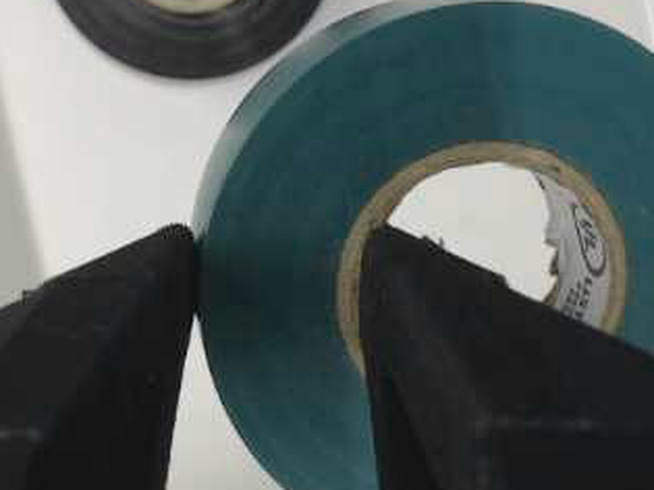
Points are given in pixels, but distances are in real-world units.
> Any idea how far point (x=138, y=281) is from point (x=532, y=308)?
Measured in 3D, the distance from point (x=138, y=281) to point (x=532, y=308) is 38 mm.
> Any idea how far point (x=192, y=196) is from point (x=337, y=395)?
Measured in 3D, the distance from point (x=192, y=196) to point (x=337, y=395) is 164 mm.
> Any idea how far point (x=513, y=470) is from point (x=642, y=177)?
Measured in 3D, the distance from point (x=513, y=470) to point (x=642, y=177) is 81 mm.
